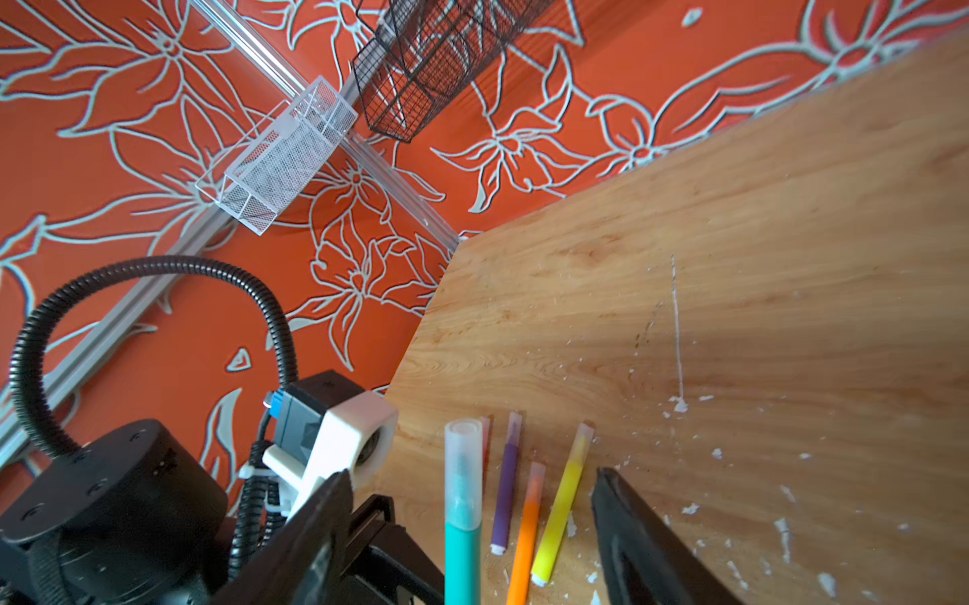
Q: How far are the fingers' ends from the blue pen at column 469, row 581?
A: That's about 102 millimeters.
Q: The yellow pen at column 556, row 524 right of the gripper? Yes or no?
A: yes
Q: If the hand keeps moving straight where it points, how far until the fingertips are level with the yellow pen at column 556, row 524?
A: Around 129 millimeters to go.
